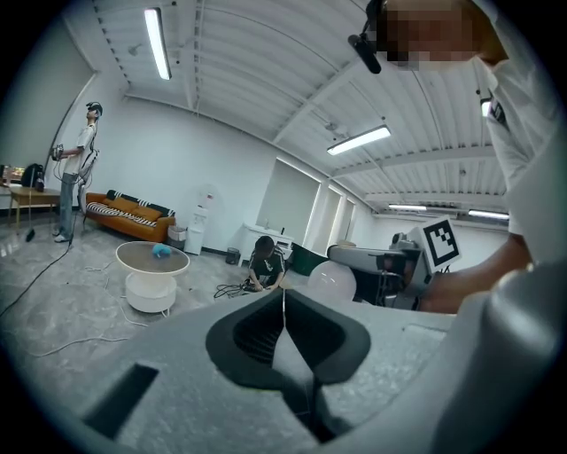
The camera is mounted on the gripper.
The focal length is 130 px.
**Compare the spot at x=303, y=111 with the spot at x=241, y=160: which one is closer to the camera? Tell me briefly.**
The spot at x=303, y=111, by the look of it.

**How far from the person near x=265, y=262 is the spot at x=354, y=213? Use m. Answer in a sentence.**
It comes to 4.15 metres.

**Guess how far the person near x=265, y=262 is from the lens. Use m. Tell me briefly.**
About 1.80 metres.

**What depth would a depth sensor at the camera report for the spot at x=311, y=137? Use m. Answer in a sentence.**
That's 2.50 metres.

**Quick check: how far is the spot at x=303, y=111 from the spot at x=311, y=137? Use m. Tell me briefly.**
Just about 0.88 metres.

